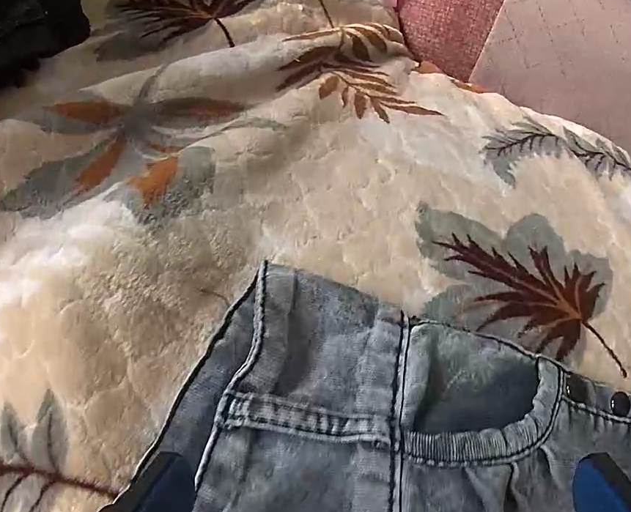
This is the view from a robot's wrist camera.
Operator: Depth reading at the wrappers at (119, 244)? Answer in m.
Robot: This photo doesn't show any wrappers.
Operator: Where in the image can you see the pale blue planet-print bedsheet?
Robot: The camera can't see the pale blue planet-print bedsheet from here.
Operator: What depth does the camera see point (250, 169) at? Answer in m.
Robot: 0.237 m.
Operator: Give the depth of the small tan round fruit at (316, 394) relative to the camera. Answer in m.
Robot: I don't see the small tan round fruit anywhere in the frame.
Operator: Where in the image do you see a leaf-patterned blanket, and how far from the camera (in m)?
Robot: (162, 234), 0.192 m
